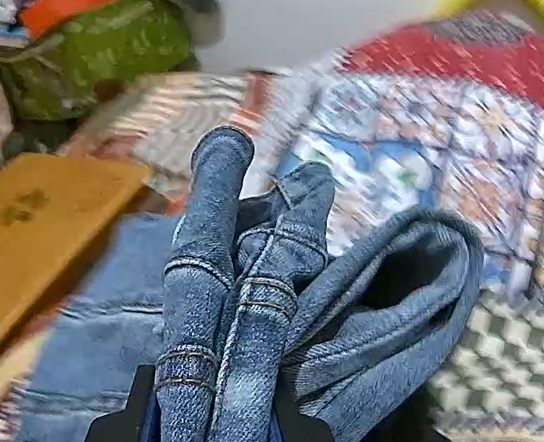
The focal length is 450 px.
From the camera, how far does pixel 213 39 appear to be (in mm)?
1415

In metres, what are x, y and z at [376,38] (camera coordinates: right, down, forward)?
(0.109, -0.183, 0.412)

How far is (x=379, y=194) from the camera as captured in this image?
1.073ft

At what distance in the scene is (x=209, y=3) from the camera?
127.9 cm

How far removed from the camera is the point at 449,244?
5.88 inches

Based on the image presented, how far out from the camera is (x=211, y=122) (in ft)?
2.18

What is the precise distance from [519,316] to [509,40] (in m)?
0.26

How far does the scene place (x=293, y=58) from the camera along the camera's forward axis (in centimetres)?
133.2

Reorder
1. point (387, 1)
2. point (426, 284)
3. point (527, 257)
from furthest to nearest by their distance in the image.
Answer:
point (387, 1) > point (527, 257) > point (426, 284)

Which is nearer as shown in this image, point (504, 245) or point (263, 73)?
point (504, 245)

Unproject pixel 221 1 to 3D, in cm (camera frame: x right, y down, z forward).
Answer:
(-13.7, -70.4, 129.2)

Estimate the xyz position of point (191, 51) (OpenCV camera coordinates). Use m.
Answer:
(-0.262, -0.597, 1.462)

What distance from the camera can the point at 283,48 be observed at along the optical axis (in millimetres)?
1326

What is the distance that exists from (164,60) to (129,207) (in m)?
0.97

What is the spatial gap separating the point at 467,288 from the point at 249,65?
1.40m

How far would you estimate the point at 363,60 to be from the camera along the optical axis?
39.5cm

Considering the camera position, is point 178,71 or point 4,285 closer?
point 4,285

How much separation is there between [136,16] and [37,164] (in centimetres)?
79.7

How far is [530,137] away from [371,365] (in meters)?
0.25

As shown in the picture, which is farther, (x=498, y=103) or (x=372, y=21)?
(x=372, y=21)

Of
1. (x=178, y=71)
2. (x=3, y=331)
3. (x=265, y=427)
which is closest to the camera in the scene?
(x=265, y=427)

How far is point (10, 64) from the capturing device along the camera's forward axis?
1221 millimetres

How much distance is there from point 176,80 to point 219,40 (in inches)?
28.08
